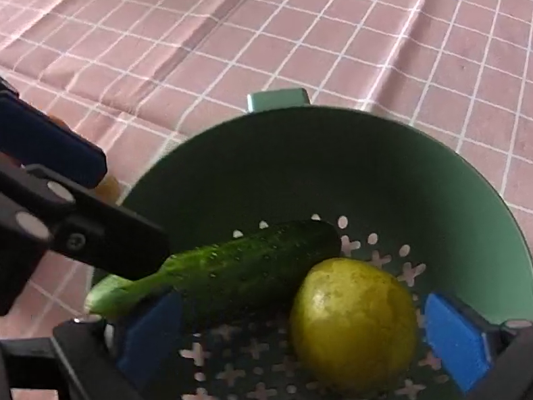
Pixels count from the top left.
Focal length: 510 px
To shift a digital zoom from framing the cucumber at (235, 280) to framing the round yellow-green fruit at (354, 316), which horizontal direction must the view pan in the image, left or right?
Right
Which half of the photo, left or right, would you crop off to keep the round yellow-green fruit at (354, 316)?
Left
